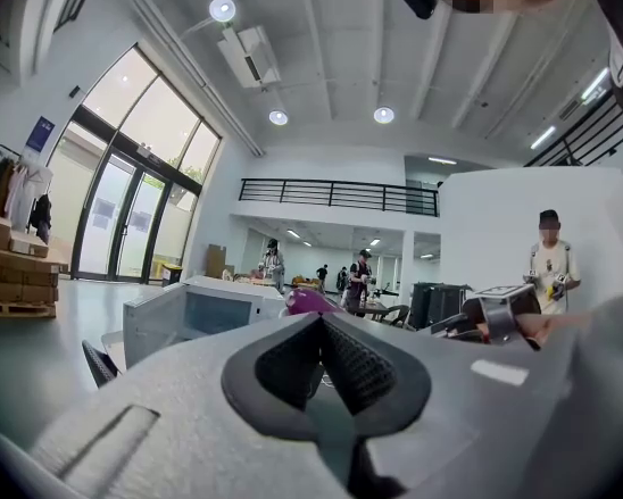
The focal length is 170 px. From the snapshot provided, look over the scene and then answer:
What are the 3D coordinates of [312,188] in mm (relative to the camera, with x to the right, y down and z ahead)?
(4, -1725, 4622)

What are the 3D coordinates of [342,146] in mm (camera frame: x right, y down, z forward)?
(918, -3103, 4542)

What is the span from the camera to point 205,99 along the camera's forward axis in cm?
298.8

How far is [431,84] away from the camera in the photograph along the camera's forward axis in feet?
8.605

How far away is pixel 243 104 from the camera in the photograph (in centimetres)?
388.6

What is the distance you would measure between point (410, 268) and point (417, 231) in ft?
3.206

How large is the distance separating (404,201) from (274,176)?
3.858 m

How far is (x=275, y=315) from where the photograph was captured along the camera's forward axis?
2.386ft

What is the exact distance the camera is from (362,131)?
439.8 cm

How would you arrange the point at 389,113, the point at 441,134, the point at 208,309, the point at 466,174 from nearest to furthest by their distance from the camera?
the point at 208,309, the point at 466,174, the point at 389,113, the point at 441,134

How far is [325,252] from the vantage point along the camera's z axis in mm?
6359

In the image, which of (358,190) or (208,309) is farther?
(358,190)

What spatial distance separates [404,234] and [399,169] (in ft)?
6.147

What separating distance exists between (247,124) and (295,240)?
4350 millimetres

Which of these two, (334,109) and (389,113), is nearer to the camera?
(389,113)

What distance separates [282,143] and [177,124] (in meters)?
3.142

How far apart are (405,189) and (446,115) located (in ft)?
9.387

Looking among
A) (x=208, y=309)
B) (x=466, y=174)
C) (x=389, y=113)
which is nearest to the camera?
(x=208, y=309)

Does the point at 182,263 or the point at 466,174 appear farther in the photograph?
the point at 182,263

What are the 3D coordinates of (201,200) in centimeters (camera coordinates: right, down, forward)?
(-287.8, -121.5, 397.9)

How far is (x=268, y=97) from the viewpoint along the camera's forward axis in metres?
3.837

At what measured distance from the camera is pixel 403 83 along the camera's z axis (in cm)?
285.0

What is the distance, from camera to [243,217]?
538.1cm
